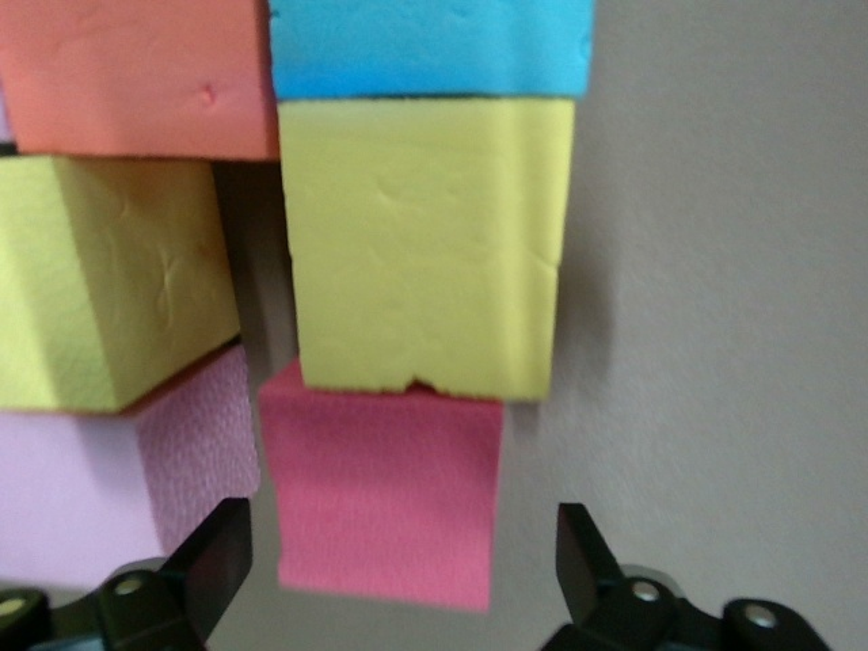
Prompt: What 3D move, in the hand's own frame, puts the fingertips on the blue block at pixel x=431, y=49 in cm?
Response: 0.9 centimetres to the right, 12.0 centimetres up, 5.8 centimetres back.

Prompt: What offset, measured in the gripper's frame, separates the fingertips from the yellow block at pixel x=423, y=243 in cm?
Response: 0.7 centimetres to the right, 8.5 centimetres up, 4.9 centimetres back.

Prompt: Report fingertip-to-red block at pixel x=387, y=502 range. Measure in cm.
Response: Approximately 4.1 centimetres.

